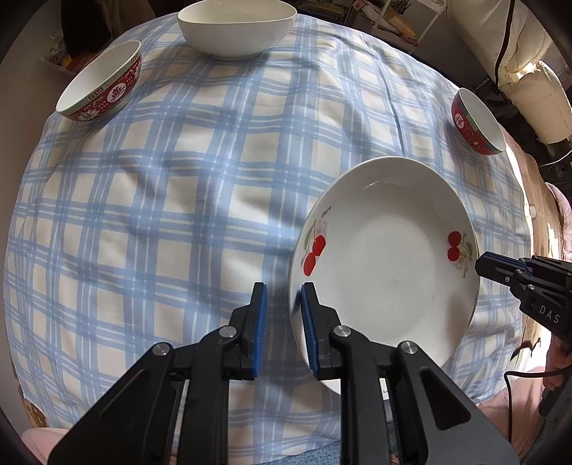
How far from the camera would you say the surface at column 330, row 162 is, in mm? Close to 178 mm.
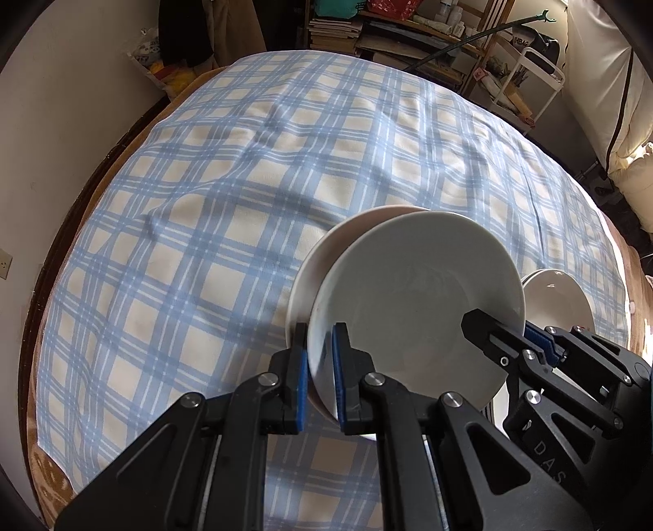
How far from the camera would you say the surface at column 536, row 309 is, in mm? Close to 180 mm.
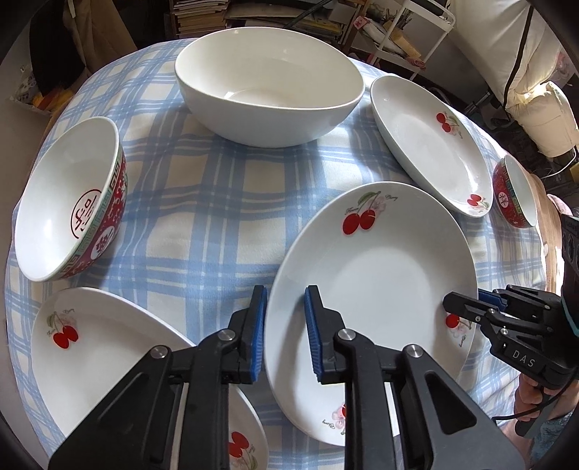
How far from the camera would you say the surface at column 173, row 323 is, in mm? Close to 111 mm.
